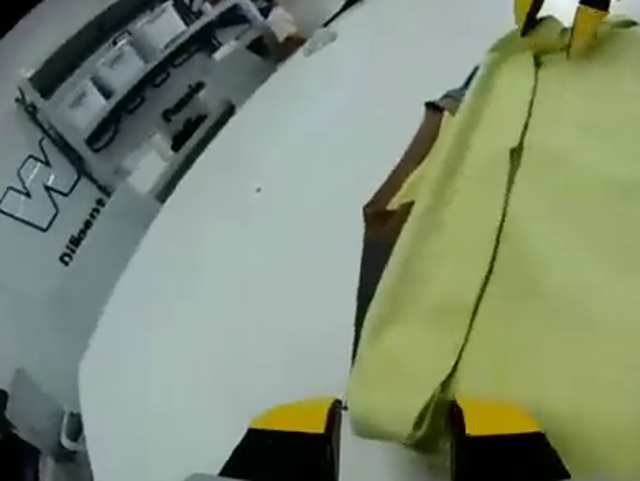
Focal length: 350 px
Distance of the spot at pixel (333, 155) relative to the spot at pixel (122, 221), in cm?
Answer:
84
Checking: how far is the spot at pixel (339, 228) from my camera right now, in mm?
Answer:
269
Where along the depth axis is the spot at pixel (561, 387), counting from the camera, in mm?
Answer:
101
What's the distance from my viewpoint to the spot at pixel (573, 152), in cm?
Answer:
16
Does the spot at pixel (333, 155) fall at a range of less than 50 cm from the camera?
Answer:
yes
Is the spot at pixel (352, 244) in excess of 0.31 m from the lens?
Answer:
no
